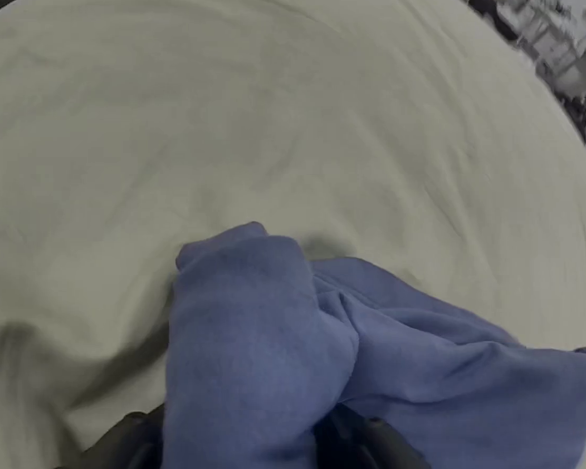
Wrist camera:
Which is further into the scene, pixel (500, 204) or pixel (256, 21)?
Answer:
pixel (500, 204)
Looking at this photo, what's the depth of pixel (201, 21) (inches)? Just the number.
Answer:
6.0
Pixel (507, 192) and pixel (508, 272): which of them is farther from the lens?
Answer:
pixel (507, 192)
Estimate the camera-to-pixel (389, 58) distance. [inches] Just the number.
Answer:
8.3
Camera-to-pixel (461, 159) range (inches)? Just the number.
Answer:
7.7
